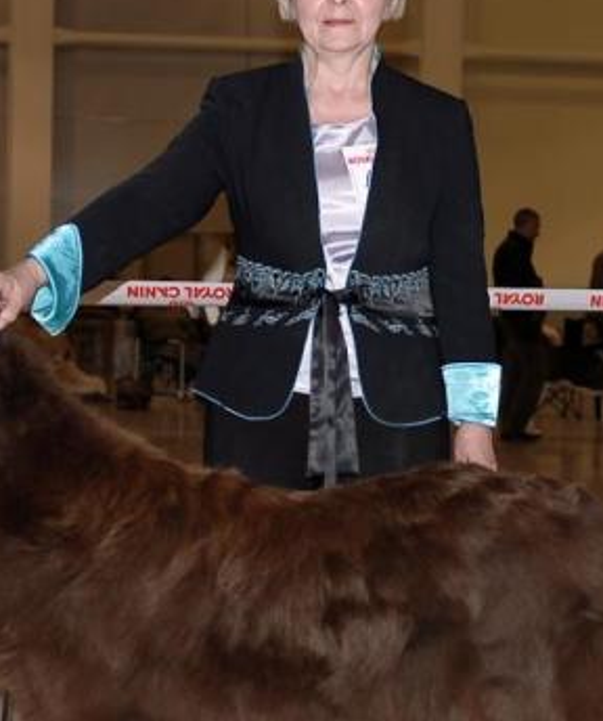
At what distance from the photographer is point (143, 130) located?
20.2 metres

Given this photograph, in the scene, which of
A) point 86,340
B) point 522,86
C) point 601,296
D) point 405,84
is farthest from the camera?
point 522,86

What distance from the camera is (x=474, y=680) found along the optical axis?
307 cm

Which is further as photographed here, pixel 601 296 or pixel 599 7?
pixel 599 7

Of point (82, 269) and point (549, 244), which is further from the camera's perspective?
point (549, 244)

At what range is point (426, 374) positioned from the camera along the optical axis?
3593 millimetres

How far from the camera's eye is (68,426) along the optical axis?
318cm

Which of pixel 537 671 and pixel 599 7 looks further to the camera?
pixel 599 7

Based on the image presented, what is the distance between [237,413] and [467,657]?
2.56 feet

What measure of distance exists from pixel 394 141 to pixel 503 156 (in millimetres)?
17147

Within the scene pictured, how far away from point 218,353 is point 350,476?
0.36 metres

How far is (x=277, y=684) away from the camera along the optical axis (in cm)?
306

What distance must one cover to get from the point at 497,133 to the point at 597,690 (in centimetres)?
1766

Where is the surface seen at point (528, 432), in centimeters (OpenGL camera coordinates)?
(177, -56, -1432)

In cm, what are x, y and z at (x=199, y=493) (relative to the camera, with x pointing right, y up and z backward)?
(-18, -23, -317)

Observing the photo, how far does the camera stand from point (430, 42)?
784 inches

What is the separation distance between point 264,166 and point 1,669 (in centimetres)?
107

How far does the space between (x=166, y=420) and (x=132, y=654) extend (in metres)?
12.0

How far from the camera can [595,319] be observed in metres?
16.1

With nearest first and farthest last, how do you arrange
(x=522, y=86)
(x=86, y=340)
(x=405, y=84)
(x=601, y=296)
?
(x=405, y=84) < (x=601, y=296) < (x=86, y=340) < (x=522, y=86)

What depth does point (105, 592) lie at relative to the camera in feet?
10.2

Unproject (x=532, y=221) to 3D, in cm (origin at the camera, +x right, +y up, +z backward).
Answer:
(181, 109, -1439)

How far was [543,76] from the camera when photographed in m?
20.5
